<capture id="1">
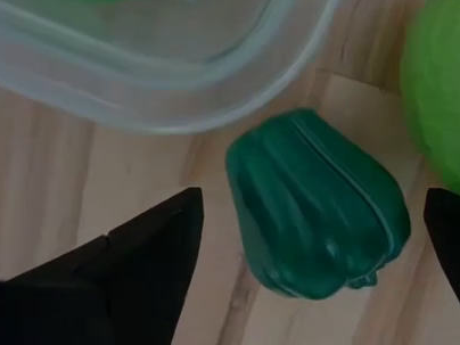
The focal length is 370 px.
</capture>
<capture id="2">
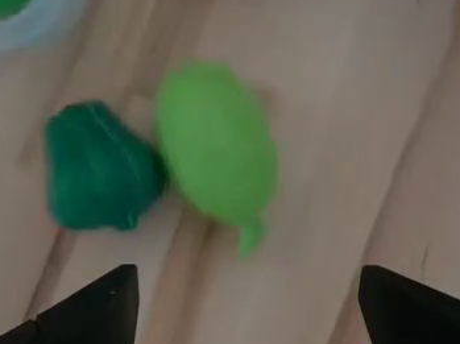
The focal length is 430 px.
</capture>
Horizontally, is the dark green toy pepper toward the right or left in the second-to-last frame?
right
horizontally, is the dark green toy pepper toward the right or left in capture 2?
left
